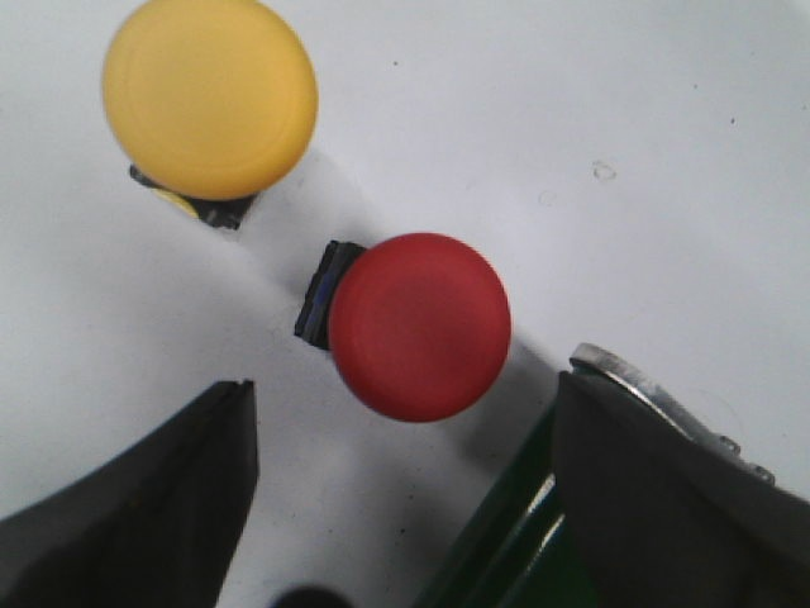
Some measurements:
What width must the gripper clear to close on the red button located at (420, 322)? 1.5 inches
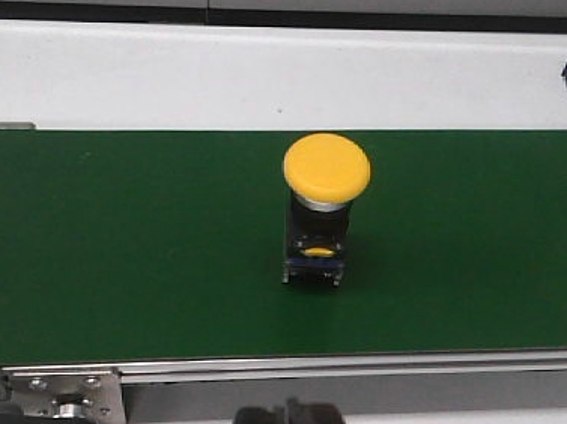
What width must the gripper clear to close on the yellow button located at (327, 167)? 1.4 inches
